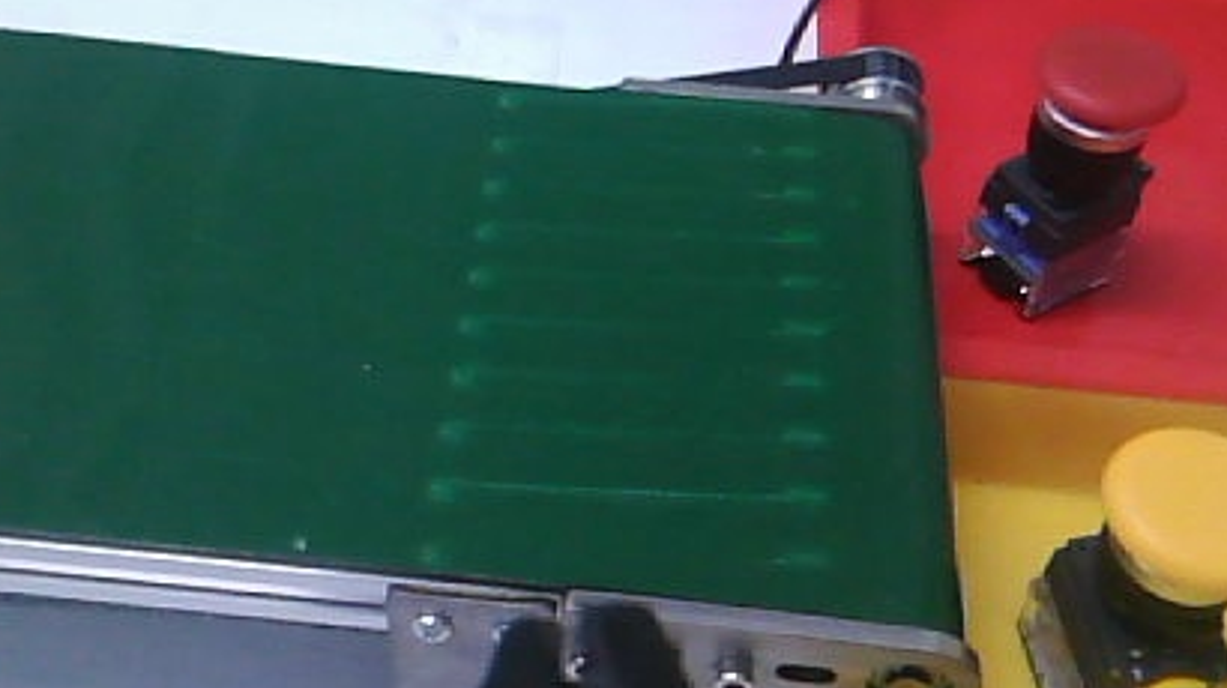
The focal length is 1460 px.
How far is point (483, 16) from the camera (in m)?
0.501
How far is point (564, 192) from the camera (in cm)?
34.9
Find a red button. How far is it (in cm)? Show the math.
Location: (1117, 79)
Edge pixels: (1042, 79), (1186, 79)
Size in pixels = 1186 - 1042 = 144 px
Actual size ~ 3.5 cm
Depth = focal length * actual size / size in pixels = 1460 * 3.5 / 144 = 35.5 cm
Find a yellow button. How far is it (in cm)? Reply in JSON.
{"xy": [1204, 518], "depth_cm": 28.5}
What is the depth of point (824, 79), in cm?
38.2
